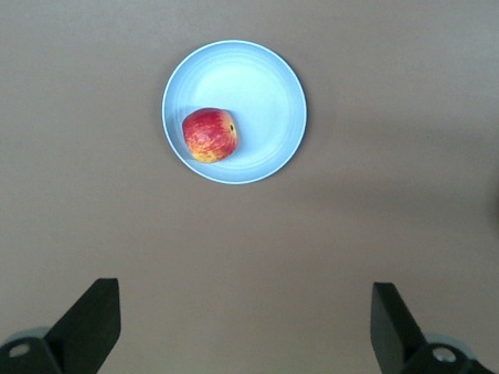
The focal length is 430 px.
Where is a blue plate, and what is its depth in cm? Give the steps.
Pixel: (253, 92)
Opposite edges: (161, 112), (307, 112)
Size in the image = 307 - 161 = 146 px
Actual size ≈ 20.2 cm
Depth = focal length * actual size / size in the image = 430 * 20.2 / 146 = 59.5 cm
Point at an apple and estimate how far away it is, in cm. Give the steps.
Pixel: (209, 136)
Opposite edges: (202, 110), (219, 160)
Size in the image = sqrt((219 - 202)^2 + (160 - 110)^2) = 53 px
Actual size ≈ 6.9 cm
Depth = focal length * actual size / size in the image = 430 * 6.9 / 53 = 56.0 cm
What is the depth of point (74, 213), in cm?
65.2
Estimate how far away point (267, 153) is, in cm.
61.5
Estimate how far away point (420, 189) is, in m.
0.64
